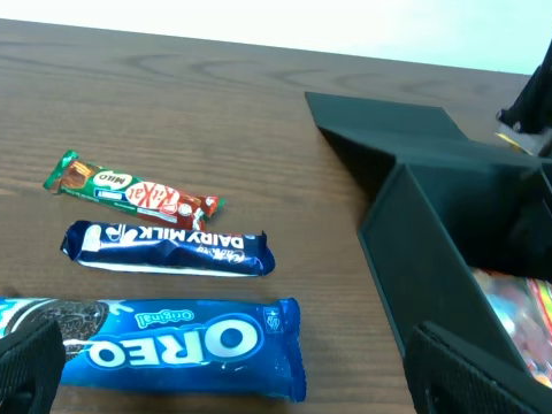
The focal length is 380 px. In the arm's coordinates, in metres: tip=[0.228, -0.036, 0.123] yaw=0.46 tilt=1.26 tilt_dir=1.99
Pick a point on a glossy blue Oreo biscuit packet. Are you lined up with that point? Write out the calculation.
Glossy blue Oreo biscuit packet: at (153, 345)
Where the gripper would land, going straight down: below the image
Error right in the image ~ -0.025 m
Error up in the image ~ 0.040 m
Image right, in the arm's axes = (cos(yaw), sin(yaw)) = (cos(0.46), sin(0.46)) = (0.896, 0.444)
Image up, in the arm's axes = (-sin(yaw), cos(yaw)) = (-0.444, 0.896)
Move = error right * image right + error up * image up = -0.025 * (0.896, 0.444) + 0.040 * (-0.444, 0.896) = (-0.040, 0.025) m
New position = tip + move = (0.228, -0.036) + (-0.040, 0.025) = (0.188, -0.011) m
Distance to move = sqrt((-0.040)**2 + 0.025**2) = 0.047 m
Lined up (within 0.02 m)? 0.047 >= 0.02, so no
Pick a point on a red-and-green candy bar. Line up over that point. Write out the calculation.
Red-and-green candy bar: at (145, 199)
Where the gripper would land, going straight down: below the image
Error right in the image ~ -0.049 m
Error up in the image ~ 0.162 m
Image right, in the arm's axes = (cos(yaw), sin(yaw)) = (cos(0.46), sin(0.46)) = (0.896, 0.444)
Image up, in the arm's axes = (-sin(yaw), cos(yaw)) = (-0.444, 0.896)
Move = error right * image right + error up * image up = -0.049 * (0.896, 0.444) + 0.162 * (-0.444, 0.896) = (-0.116, 0.123) m
New position = tip + move = (0.228, -0.036) + (-0.116, 0.123) = (0.112, 0.087) m
Distance to move = sqrt((-0.116)**2 + 0.123**2) = 0.169 m
Lined up before moving (within 0.02 m)? 0.169 >= 0.02, so no
